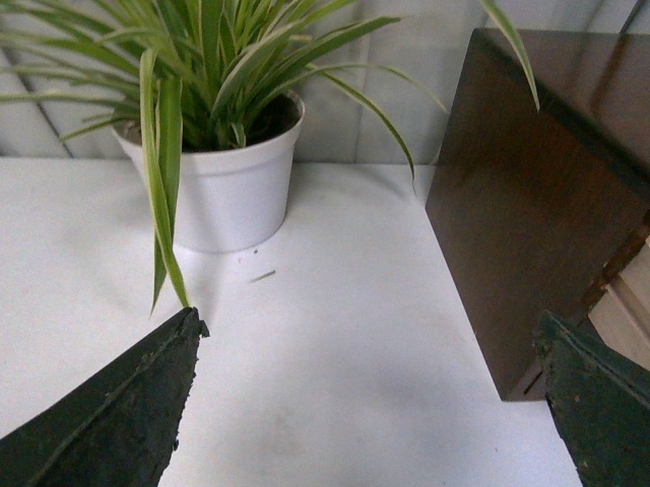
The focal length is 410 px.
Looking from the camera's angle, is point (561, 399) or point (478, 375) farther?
point (478, 375)

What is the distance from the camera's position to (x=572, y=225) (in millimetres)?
236

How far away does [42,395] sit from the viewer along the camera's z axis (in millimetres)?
308

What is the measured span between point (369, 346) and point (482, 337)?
0.326 ft

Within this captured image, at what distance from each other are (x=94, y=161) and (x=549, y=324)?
1.987ft

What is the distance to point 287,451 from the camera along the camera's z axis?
0.28 m

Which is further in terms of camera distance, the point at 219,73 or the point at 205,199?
the point at 205,199

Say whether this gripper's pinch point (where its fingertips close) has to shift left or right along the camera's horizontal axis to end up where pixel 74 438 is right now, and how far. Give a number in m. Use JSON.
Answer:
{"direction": "left", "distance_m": 0.048}

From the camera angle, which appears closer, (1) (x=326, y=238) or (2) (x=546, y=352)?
(2) (x=546, y=352)

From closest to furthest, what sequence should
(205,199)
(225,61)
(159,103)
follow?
(159,103) < (225,61) < (205,199)

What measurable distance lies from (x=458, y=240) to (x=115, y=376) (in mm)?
374

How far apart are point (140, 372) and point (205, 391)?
26.5cm

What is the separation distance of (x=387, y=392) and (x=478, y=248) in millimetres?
149

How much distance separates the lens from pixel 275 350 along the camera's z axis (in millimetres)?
348

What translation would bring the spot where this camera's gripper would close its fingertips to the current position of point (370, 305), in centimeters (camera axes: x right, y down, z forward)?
(3.3, 3.6, 28.8)

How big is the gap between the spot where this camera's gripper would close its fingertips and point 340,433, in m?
0.23

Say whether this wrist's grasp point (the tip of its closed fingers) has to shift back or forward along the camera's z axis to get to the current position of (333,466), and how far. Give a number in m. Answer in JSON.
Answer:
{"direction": "forward", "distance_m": 0.178}

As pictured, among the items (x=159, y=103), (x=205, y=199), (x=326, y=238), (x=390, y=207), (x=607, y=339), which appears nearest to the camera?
(x=607, y=339)

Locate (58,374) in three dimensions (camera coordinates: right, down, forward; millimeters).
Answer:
(-214, 101, 322)

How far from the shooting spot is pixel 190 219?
0.39 meters

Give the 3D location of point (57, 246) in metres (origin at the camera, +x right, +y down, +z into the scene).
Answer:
(-0.287, -0.003, 0.430)

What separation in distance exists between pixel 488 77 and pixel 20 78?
0.52 m

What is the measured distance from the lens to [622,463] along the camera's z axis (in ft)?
0.24

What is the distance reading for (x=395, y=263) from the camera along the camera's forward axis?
435mm

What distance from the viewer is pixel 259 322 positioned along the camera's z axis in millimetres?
369

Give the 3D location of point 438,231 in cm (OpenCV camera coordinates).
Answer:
(13.0, -2.0, 46.3)

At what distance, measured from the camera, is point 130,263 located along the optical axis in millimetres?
415
